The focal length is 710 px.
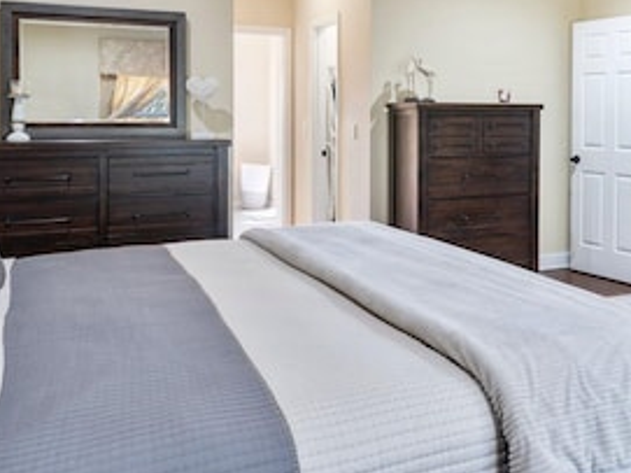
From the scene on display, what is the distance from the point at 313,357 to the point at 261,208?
7332 mm

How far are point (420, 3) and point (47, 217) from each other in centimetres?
290

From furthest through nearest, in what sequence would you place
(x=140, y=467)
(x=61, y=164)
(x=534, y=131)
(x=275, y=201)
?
(x=275, y=201)
(x=534, y=131)
(x=61, y=164)
(x=140, y=467)

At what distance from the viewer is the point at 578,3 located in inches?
217

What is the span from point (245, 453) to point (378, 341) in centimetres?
50

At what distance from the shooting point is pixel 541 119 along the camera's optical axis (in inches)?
217

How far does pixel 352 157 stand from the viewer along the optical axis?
5.53 meters

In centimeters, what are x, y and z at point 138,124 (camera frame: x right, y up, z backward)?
(-108, 72, -462)

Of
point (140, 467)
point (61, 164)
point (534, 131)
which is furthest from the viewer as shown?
point (534, 131)

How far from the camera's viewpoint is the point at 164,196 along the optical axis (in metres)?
4.37

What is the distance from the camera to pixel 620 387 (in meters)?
1.36

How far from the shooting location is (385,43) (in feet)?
16.7

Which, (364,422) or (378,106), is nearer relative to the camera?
(364,422)

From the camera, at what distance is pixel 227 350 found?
1.63 meters

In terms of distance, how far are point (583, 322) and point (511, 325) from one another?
0.55 ft

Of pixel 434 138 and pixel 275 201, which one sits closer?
pixel 434 138

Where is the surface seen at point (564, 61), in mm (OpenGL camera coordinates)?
(2084, 1453, -5555)

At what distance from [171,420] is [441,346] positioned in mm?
564

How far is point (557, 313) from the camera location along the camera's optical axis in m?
1.66

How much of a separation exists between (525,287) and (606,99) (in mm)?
3840

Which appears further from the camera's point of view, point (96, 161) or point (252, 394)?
point (96, 161)

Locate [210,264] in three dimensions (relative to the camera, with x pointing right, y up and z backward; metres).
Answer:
(-0.35, -0.08, -2.60)

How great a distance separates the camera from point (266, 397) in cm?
137
